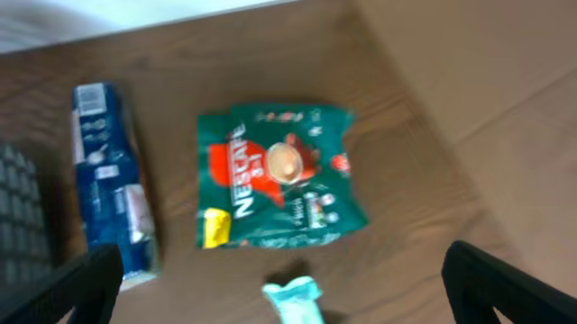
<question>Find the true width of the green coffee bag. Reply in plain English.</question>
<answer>I'd say 0.217m.</answer>
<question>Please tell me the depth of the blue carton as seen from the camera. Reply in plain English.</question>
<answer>0.363m from the camera.</answer>
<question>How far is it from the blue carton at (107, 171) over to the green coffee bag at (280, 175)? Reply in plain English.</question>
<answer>About 0.217m.</answer>
